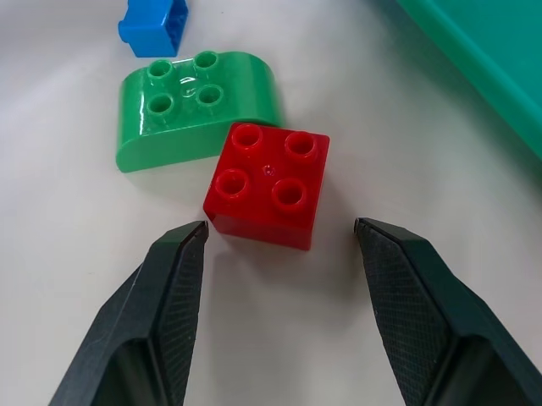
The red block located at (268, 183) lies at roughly 9.4 centimeters from the camera.
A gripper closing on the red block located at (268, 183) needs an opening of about 3.0 centimeters.
